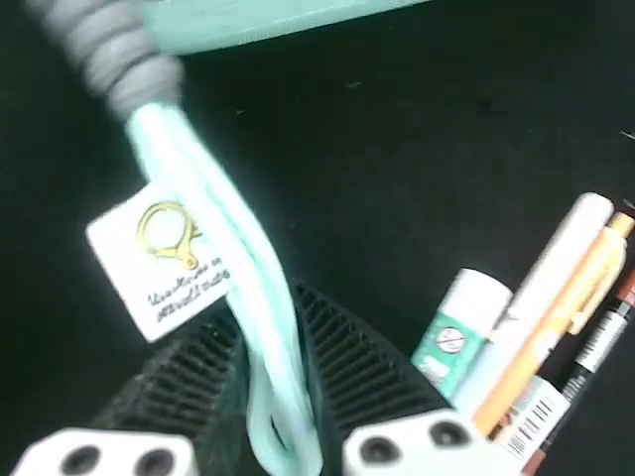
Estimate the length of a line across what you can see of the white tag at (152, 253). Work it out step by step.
Real size ≈ 3.2 cm
Opposite edges: (120, 205), (194, 315)
Apparent size = √((194 - 120)² + (315 - 205)²) = 133 px
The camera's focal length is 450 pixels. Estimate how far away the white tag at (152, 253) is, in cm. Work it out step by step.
Distance from the camera = focal length × real size / apparent size = 450 × 3.2 / 133 = 10.8 cm
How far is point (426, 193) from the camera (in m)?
0.182
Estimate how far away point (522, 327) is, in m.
0.177
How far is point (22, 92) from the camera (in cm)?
16.5
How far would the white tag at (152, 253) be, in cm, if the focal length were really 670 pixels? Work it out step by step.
Distance from the camera = focal length × real size / apparent size = 670 × 3.2 / 133 = 16.1 cm
